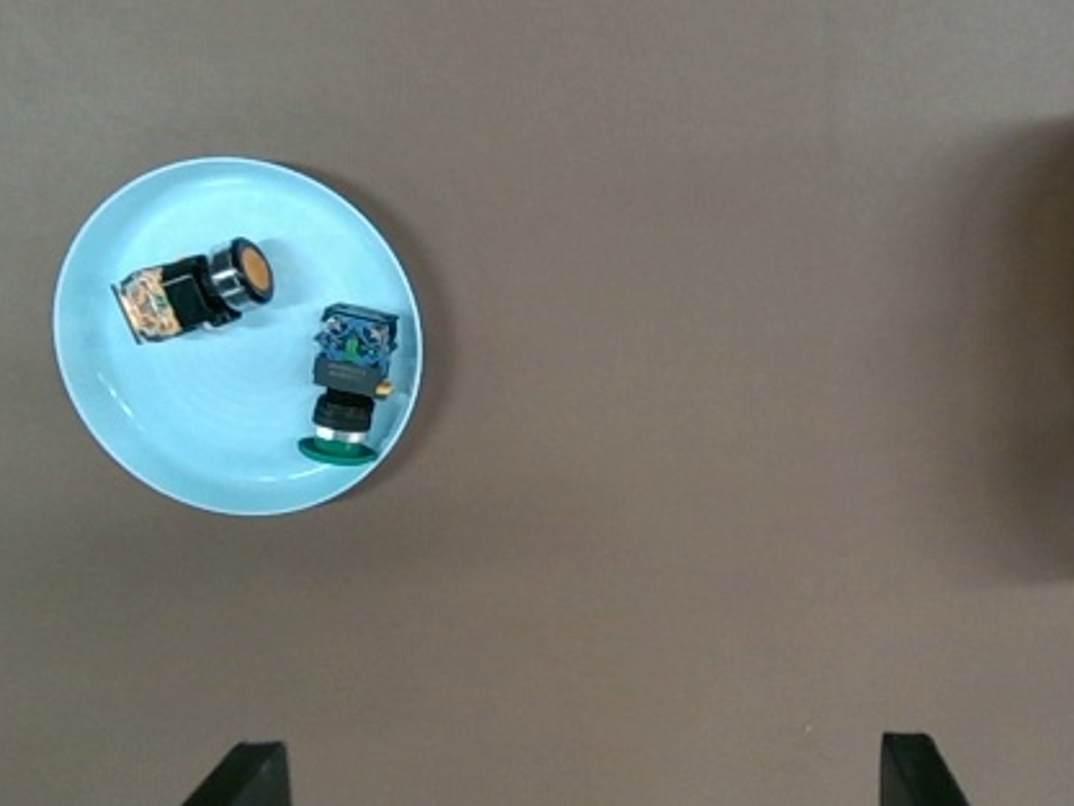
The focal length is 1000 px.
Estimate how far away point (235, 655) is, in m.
0.561
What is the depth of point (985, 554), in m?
0.556
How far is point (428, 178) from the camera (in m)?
0.507
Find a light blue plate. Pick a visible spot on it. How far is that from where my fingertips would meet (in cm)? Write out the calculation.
Where the fingertips would meet: pixel (591, 757), depth ≈ 16.4 cm
Light blue plate: pixel (202, 413), depth ≈ 52.9 cm
Ahead = object depth - fingertip depth = 52.9 - 16.4 = 36.5 cm
Right of the fingertips ≈ -23.0 cm
Down from the fingertips ≈ -4.4 cm
Total distance = √(ahead² + right² + down²) = √(36.5² + (-23.0)² + (-4.4)²) = 43.4 cm
